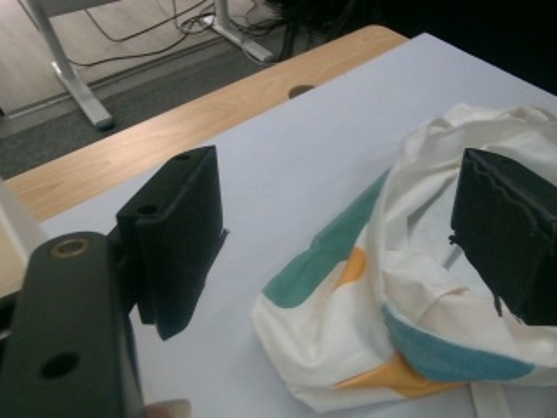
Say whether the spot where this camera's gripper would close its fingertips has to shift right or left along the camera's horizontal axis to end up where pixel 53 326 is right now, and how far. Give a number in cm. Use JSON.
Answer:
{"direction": "left", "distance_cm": 4.8}

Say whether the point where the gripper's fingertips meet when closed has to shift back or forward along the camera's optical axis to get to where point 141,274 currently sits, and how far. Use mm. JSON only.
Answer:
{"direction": "back", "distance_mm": 25}

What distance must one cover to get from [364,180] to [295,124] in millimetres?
114

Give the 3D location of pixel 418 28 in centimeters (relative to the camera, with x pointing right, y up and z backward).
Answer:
(53.6, 68.9, -139.3)

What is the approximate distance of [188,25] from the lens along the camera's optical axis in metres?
1.98

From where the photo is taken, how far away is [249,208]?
36.6cm

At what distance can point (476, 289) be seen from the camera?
30.1cm

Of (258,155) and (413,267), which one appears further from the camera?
(258,155)

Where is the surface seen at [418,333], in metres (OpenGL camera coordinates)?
(0.082, -0.073, -0.215)

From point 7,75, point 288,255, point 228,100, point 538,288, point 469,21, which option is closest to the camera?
point 538,288

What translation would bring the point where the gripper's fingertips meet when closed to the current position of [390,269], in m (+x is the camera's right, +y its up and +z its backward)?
(0.061, -0.045, -0.140)

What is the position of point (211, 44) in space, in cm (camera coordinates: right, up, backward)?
(-31.9, 79.6, -186.0)

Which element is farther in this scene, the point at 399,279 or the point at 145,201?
the point at 399,279

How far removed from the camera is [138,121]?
4.875ft

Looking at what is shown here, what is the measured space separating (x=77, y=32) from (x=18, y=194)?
1.84m

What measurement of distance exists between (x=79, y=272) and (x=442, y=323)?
0.22m

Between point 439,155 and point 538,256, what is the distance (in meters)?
0.27

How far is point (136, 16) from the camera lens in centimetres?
202.1

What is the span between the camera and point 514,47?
3.694 feet

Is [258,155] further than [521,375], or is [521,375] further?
[258,155]

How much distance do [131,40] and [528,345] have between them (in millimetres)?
2052

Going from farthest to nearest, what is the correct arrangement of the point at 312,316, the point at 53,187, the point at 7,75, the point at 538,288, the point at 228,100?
the point at 7,75 > the point at 228,100 > the point at 53,187 > the point at 312,316 > the point at 538,288

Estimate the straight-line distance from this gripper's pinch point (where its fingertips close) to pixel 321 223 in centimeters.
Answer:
24.9

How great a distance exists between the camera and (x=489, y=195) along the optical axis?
88 millimetres

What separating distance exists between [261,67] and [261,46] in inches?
8.09

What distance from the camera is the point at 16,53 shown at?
1760 millimetres

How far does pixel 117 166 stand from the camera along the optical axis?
431 mm
